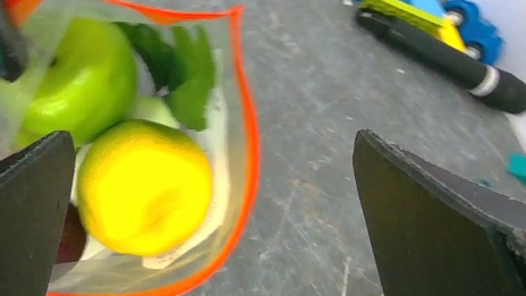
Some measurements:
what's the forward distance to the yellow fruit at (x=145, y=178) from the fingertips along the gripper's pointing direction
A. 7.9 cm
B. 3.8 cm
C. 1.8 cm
B.
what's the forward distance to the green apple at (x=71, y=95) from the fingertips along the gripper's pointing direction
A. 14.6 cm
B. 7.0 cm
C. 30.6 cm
B.
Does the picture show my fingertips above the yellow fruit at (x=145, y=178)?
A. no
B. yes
B.
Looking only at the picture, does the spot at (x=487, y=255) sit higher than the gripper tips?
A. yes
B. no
B.
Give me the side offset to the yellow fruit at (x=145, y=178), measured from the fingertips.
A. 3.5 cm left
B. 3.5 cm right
A.
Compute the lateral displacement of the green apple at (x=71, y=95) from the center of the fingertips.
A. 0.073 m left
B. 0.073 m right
A.
